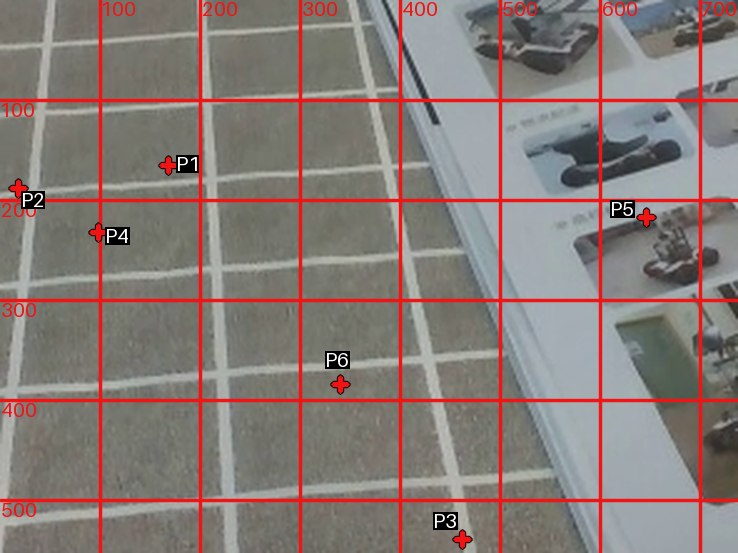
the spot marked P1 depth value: 44.2cm
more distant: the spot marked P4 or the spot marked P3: the spot marked P4
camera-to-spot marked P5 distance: 39.8cm
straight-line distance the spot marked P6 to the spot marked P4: 9.2cm
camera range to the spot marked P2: 43.5cm
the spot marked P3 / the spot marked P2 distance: 18.1cm
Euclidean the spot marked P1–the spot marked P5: 14.1cm
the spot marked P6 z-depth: 37.0cm
